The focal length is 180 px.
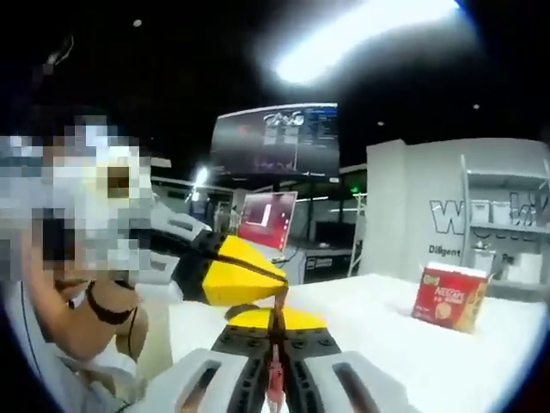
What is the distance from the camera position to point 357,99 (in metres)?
1.671

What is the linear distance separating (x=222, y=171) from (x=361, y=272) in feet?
8.503

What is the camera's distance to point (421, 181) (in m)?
2.008

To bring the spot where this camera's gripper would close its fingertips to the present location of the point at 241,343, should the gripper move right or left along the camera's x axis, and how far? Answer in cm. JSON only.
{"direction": "left", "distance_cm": 2.6}

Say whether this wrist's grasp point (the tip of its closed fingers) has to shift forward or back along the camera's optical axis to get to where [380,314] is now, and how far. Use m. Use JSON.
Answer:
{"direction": "forward", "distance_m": 0.328}

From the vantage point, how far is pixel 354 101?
5.683 feet

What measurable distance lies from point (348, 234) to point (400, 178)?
1518 mm

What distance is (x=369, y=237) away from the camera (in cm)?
252.8

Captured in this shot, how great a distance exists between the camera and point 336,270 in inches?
99.25

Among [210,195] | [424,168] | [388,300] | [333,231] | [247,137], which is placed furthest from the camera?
[210,195]

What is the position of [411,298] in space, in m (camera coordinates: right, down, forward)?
(0.573, 0.322, 0.565)

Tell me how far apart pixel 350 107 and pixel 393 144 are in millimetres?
985

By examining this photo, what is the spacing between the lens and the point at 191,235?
0.123m

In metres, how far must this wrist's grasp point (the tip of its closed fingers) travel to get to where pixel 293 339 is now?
0.057

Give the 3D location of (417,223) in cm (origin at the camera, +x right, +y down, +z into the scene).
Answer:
(204.2, 0.2, 205.8)

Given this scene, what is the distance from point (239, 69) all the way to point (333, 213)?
342.1cm

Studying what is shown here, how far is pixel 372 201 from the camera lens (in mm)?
2541

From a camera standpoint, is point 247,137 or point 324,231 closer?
point 247,137

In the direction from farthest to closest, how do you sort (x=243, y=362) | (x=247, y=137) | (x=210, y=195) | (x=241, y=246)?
(x=210, y=195) → (x=247, y=137) → (x=241, y=246) → (x=243, y=362)

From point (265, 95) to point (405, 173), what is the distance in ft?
7.327

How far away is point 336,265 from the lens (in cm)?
251.3

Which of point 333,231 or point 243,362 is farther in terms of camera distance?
point 333,231

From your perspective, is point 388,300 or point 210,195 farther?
point 210,195

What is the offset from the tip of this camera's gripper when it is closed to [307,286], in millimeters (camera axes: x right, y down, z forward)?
(120, 215, 606)

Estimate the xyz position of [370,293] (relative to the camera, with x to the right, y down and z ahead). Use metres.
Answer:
(0.403, 0.301, 0.660)

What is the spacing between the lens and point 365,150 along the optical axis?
9.247 feet

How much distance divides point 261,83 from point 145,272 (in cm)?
231.3
